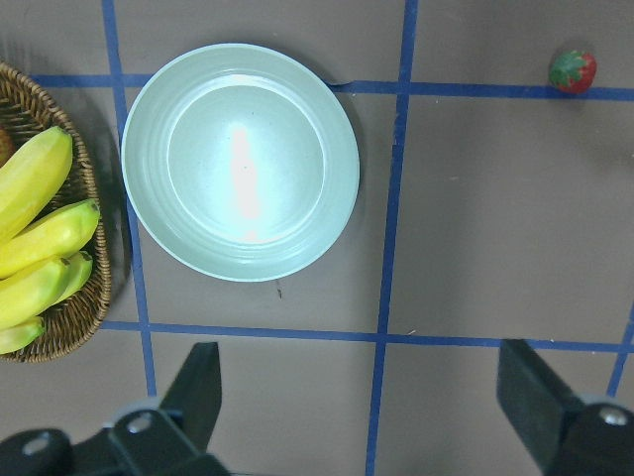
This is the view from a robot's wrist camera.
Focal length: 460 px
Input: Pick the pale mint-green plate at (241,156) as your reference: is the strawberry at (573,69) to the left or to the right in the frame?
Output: right
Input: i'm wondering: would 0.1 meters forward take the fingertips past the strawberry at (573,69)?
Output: no
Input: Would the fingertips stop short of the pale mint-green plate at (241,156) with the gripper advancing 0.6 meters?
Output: no
